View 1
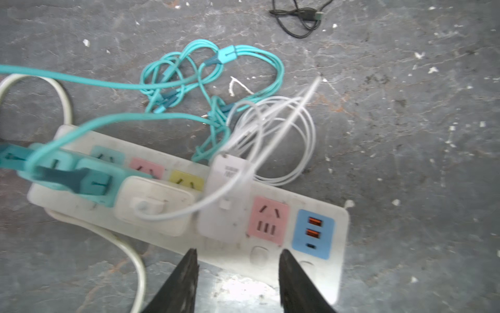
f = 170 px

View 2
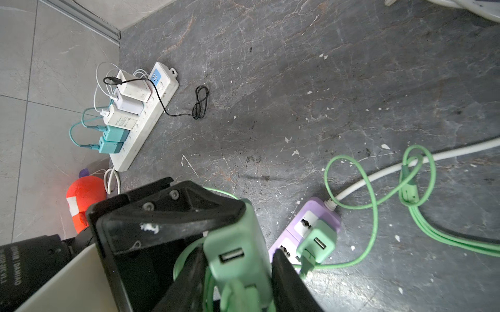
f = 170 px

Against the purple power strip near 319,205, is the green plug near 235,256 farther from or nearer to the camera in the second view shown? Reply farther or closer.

Closer.

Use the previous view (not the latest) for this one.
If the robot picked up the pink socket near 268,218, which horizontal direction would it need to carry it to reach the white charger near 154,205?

Left.

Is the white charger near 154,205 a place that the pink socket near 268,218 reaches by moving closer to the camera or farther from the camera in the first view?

Closer.

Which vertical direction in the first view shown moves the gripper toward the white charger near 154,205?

Up.

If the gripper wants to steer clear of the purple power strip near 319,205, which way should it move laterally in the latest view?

Left.

